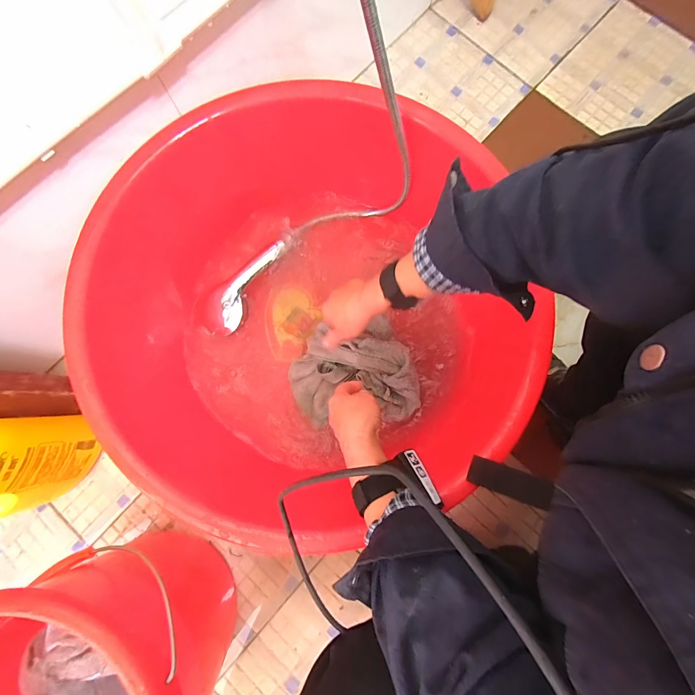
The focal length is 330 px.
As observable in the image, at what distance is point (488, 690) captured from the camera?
0.189 metres

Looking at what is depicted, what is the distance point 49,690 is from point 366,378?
52.2cm

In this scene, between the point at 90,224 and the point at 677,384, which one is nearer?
the point at 677,384

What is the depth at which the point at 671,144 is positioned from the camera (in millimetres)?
181

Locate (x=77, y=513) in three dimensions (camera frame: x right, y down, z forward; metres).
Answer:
(-0.455, 0.279, 0.558)

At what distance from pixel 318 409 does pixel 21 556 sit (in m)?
0.539

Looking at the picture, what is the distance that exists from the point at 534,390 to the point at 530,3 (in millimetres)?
878

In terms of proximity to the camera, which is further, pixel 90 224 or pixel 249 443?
pixel 249 443

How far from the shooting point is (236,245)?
61.2 cm

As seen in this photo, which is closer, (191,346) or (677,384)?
(677,384)

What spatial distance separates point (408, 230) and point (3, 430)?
2.151ft

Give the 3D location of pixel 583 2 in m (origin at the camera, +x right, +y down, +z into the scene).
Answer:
(0.513, -0.750, 0.721)

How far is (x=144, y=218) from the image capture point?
19.85 inches

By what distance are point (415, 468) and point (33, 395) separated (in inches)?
20.50

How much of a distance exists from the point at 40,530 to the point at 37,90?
0.639m

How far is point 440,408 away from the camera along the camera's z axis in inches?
20.70

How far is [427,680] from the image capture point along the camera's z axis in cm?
20.4

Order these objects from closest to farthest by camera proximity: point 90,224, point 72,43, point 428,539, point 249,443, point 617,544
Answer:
1. point 617,544
2. point 428,539
3. point 72,43
4. point 90,224
5. point 249,443

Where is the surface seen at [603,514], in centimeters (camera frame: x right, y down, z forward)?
(13.0, 8.5, 16.9)

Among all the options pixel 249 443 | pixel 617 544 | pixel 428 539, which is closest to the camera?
pixel 617 544

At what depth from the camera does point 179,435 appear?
1.531 ft

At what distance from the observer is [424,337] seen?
58.9cm

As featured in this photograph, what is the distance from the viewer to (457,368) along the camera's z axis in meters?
0.534
